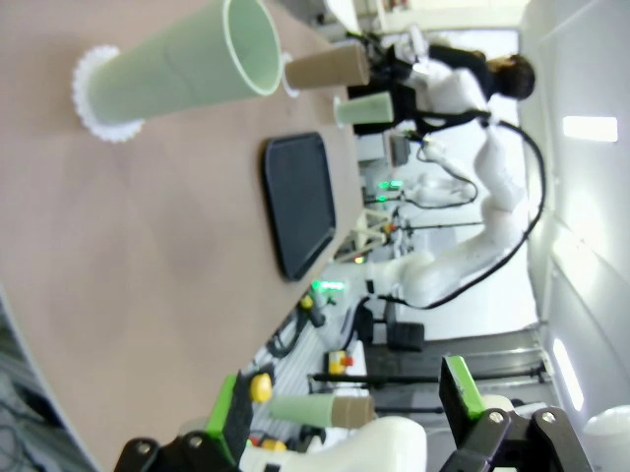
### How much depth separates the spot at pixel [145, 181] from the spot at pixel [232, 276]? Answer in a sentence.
Measured from the camera, the spot at pixel [232, 276] sits behind the spot at pixel [145, 181] by 14.7 centimeters.

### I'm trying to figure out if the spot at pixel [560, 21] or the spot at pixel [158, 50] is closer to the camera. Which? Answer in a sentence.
The spot at pixel [560, 21] and the spot at pixel [158, 50] differ in depth, and the closer of them is the spot at pixel [158, 50].

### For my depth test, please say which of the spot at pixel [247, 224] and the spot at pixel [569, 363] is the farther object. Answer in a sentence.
Of the spot at pixel [247, 224] and the spot at pixel [569, 363], the more distant from the viewpoint is the spot at pixel [569, 363].

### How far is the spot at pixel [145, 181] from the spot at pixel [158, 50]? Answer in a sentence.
The estimated distance from the spot at pixel [158, 50] to the spot at pixel [145, 181] is 16.0 centimeters.

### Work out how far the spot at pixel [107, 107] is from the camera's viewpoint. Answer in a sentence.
The spot at pixel [107, 107] has a depth from the camera of 26.4 centimeters.

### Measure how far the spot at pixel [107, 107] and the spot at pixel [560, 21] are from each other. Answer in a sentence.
In the real scene, the spot at pixel [107, 107] and the spot at pixel [560, 21] are separated by 355.2 centimeters, point to point.

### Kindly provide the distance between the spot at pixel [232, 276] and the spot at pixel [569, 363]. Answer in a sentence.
In the real scene, the spot at pixel [232, 276] and the spot at pixel [569, 363] are separated by 392.5 centimeters, point to point.

